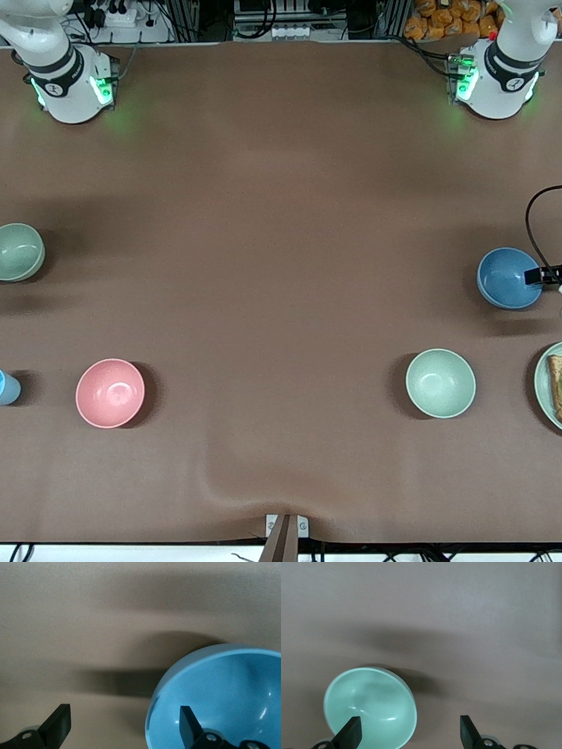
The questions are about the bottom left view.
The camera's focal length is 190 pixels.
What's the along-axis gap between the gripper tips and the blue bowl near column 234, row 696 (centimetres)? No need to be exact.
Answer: 3
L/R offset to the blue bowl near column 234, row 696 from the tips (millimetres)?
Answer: right: 108
